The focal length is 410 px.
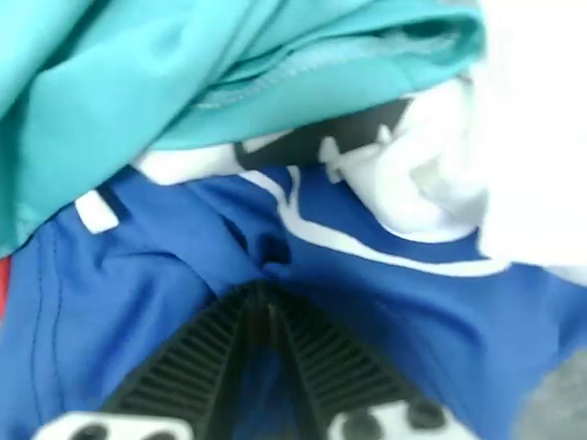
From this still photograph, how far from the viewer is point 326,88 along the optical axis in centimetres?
9.8

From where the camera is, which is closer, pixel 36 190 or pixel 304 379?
pixel 304 379

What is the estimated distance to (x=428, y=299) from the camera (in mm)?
125

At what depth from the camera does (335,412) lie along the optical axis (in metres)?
0.080

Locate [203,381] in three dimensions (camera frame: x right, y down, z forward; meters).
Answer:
(-0.019, 0.034, 0.088)

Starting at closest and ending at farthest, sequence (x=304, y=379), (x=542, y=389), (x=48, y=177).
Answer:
1. (x=304, y=379)
2. (x=48, y=177)
3. (x=542, y=389)

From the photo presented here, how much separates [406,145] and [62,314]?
0.111m

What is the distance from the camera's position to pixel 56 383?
123 millimetres

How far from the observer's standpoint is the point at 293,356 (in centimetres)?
9.9

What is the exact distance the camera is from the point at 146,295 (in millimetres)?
128

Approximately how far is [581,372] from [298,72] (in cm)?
16.1

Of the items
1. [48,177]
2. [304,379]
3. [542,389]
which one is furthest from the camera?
[542,389]

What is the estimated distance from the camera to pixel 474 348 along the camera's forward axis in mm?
128

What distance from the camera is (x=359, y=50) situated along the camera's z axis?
98 mm

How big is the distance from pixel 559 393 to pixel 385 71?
14.4 centimetres

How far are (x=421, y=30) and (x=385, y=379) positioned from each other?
8.1cm

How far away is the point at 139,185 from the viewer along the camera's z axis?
0.128 m

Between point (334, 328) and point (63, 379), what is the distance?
83 millimetres

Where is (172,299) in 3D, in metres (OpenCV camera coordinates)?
(-0.037, 0.024, 0.129)

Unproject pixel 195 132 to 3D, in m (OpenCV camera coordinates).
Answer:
(-0.025, -0.023, 0.109)

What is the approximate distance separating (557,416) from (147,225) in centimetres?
16.4

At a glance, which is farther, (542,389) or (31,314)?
(542,389)

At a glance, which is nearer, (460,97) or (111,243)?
(460,97)
